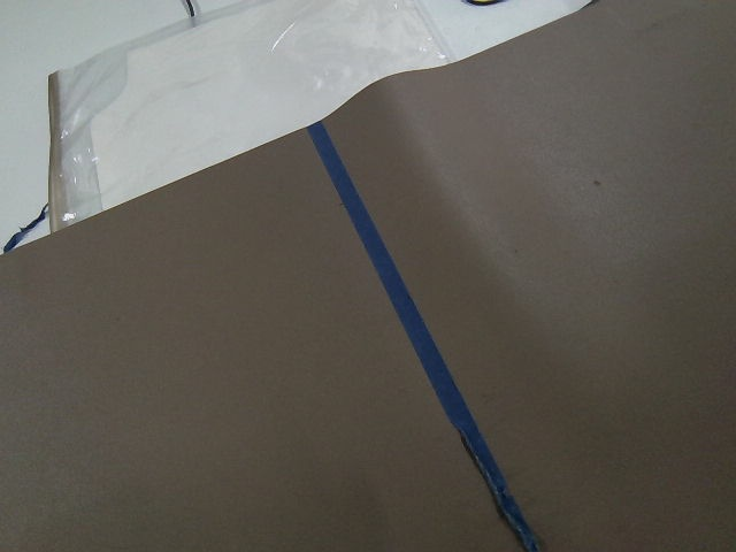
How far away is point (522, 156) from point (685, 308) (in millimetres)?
114

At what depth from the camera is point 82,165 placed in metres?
0.486

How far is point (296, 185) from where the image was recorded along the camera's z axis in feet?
1.031

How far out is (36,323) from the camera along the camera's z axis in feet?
0.993

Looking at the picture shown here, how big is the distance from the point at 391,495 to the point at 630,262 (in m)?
0.160

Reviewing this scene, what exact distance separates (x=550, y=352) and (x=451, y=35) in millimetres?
355

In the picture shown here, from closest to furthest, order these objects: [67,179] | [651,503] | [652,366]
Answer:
[651,503], [652,366], [67,179]

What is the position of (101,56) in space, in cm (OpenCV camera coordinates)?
(-27.5, -22.9, 54.9)

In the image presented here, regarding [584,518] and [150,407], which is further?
[150,407]

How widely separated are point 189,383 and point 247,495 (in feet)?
0.212

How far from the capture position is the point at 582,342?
0.250 m

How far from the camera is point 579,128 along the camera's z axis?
0.302 m

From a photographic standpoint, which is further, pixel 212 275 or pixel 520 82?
pixel 520 82

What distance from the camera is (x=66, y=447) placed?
0.880 ft

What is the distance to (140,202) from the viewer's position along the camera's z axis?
1.076 feet

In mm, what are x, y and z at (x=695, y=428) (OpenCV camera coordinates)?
(139, 63, 226)

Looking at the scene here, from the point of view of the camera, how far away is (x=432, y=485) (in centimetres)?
23.3

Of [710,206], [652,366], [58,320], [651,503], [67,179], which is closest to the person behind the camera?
[651,503]

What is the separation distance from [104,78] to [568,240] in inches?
19.06

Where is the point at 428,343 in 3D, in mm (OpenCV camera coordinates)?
(29, 31, 261)

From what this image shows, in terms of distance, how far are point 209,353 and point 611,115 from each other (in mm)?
257

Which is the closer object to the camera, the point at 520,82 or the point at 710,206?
the point at 710,206

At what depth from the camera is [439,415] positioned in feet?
0.805
